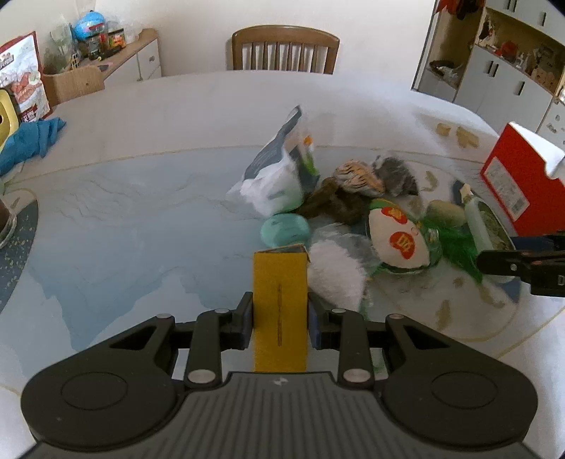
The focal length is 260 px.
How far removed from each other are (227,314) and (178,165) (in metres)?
0.234

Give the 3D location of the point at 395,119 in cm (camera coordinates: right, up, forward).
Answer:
(20.5, 20.6, 40.5)

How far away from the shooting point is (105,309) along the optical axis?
175mm

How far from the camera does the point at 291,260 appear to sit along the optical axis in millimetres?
137

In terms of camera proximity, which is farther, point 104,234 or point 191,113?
point 191,113

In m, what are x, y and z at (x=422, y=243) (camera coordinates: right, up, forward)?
(0.116, -0.006, 0.192)

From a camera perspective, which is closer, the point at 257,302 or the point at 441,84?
the point at 257,302

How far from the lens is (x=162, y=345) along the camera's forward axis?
0.242 ft

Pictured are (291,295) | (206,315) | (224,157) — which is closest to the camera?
(206,315)

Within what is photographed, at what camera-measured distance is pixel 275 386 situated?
57mm

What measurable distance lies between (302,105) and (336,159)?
14.8cm

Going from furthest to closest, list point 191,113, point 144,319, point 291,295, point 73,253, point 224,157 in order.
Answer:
point 191,113 > point 224,157 > point 73,253 > point 144,319 > point 291,295

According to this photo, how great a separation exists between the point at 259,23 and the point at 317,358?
3.984ft

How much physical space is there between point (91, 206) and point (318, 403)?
296 millimetres

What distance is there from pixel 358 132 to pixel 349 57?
100.2 centimetres

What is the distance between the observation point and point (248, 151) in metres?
0.304

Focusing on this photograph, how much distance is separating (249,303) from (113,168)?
27.0 cm

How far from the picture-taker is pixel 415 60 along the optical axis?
3.404 ft

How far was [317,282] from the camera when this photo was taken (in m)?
0.186

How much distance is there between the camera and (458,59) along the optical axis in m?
1.922

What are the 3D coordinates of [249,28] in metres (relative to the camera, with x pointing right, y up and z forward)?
(-0.120, 0.812, 0.802)

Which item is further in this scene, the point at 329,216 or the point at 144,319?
the point at 329,216

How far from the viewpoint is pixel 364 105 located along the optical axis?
423mm
